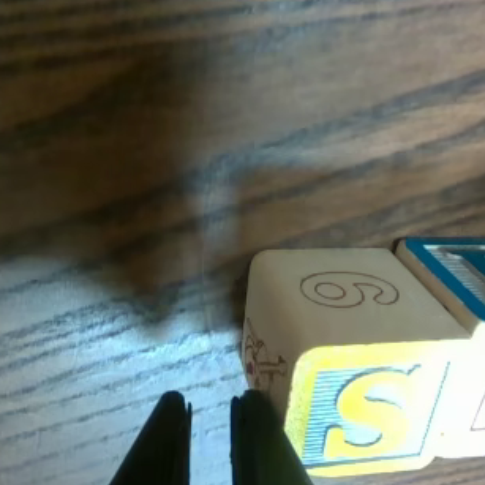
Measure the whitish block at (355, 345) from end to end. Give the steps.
True size ≈ 4.1 cm
Edges: (355, 250), (355, 473)
Apparent size = 473 − 250 = 223 px
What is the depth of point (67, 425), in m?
0.116
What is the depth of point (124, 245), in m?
0.097
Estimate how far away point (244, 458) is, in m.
0.071
